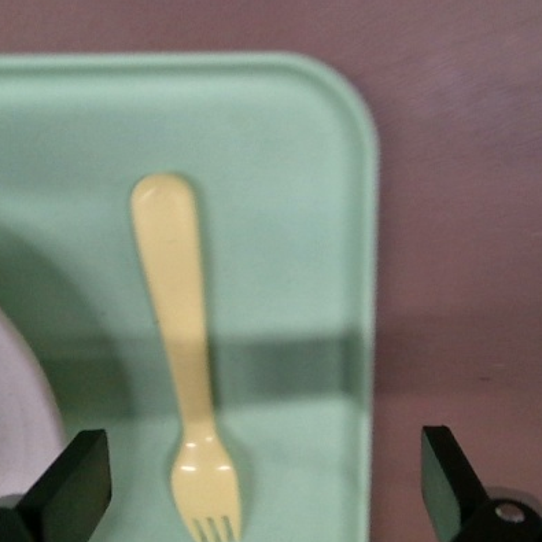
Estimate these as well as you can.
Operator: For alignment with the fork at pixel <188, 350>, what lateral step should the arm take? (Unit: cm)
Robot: 3 cm left
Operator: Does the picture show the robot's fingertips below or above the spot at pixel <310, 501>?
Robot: above
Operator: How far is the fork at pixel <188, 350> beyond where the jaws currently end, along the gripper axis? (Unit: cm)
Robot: 4 cm
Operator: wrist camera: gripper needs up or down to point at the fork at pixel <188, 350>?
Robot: up
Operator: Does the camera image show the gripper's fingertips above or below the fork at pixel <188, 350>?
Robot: below
